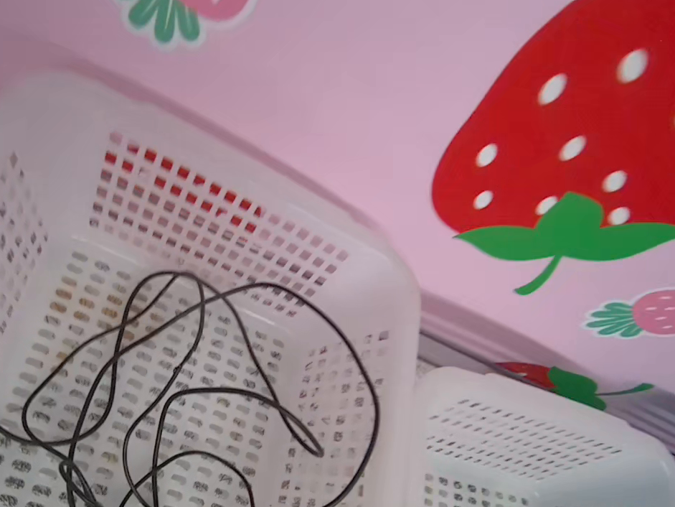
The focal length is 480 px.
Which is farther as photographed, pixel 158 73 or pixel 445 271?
pixel 445 271

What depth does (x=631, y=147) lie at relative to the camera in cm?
30.4

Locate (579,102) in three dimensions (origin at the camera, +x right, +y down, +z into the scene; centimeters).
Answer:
(12.0, -6.9, 28.6)

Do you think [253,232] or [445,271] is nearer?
[253,232]

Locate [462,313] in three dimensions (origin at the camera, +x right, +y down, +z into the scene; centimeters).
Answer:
(10.8, 5.4, 45.6)

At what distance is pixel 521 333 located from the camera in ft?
1.537

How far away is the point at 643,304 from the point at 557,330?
0.221 feet

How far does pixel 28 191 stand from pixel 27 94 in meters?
0.048

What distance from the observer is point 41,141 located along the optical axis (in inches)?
9.88

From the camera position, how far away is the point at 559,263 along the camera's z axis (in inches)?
15.26

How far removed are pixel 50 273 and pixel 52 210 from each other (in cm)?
4.0

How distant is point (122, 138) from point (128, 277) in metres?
0.097

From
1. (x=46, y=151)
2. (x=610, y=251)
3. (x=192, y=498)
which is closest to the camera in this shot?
(x=46, y=151)

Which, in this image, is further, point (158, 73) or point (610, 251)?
point (610, 251)

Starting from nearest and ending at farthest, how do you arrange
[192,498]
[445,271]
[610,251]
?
[192,498]
[610,251]
[445,271]

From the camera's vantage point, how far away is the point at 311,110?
306mm

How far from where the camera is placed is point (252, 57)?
0.928 feet

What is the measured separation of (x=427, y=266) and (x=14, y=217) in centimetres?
30.0

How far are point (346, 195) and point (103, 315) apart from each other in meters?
0.187

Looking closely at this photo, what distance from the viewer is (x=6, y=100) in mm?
232

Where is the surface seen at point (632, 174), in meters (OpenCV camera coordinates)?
(0.164, -0.038, 0.318)

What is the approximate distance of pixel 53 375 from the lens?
10.77 inches

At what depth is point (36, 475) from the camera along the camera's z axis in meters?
0.247
